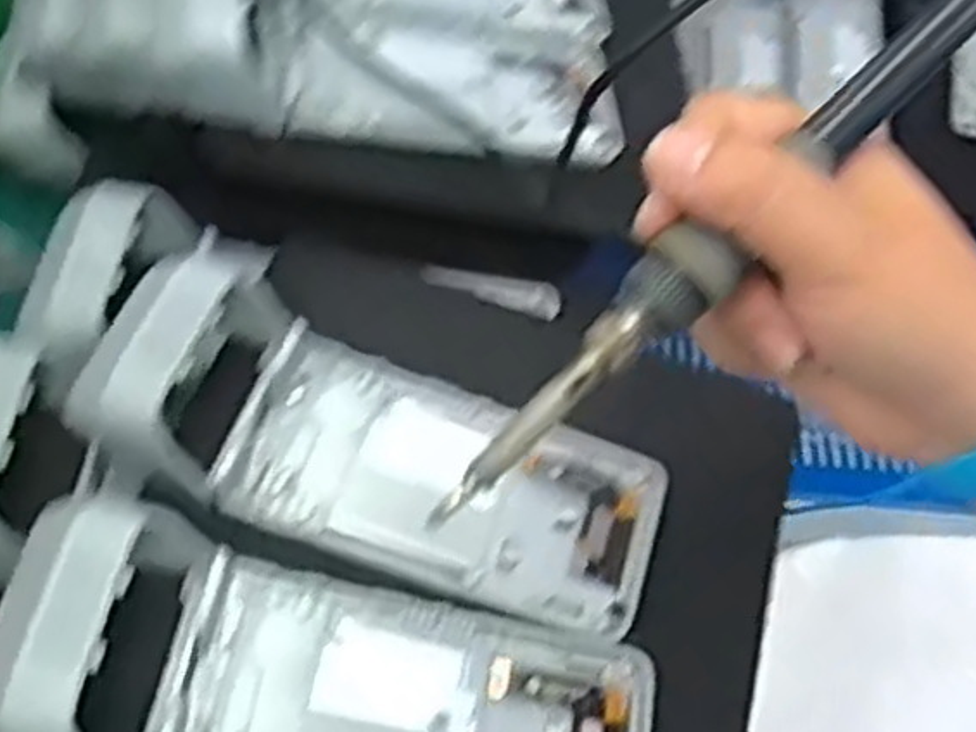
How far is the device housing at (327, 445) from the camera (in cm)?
47.0
